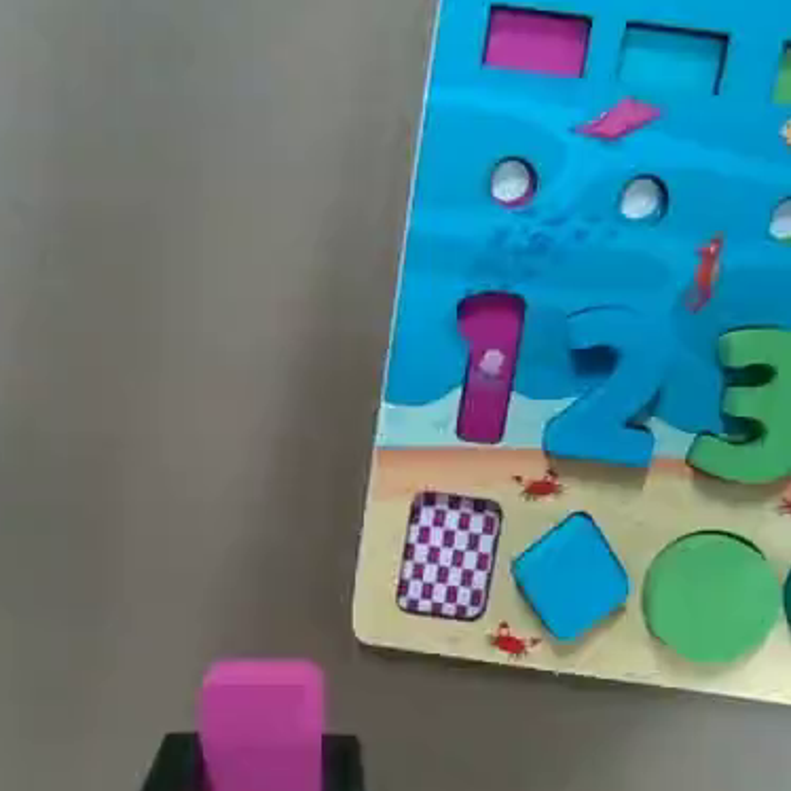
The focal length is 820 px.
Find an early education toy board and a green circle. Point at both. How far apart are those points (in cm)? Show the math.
Early education toy board: pixel (677, 436), depth ≈ 21.4 cm
Green circle: pixel (711, 586), depth ≈ 21.7 cm
Offset in the image plane ≈ 4.1 cm
Depth offset = 21.7 − 21.4 = 0.3 cm
Total distance = √(offset in the image plane² + depth offset²) = √(4.1² + 0.3²) = 4.1 cm
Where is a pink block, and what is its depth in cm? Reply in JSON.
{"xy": [259, 722], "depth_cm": 14.8}
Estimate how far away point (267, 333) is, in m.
0.218
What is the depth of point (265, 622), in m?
0.233
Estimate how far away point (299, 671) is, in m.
0.151
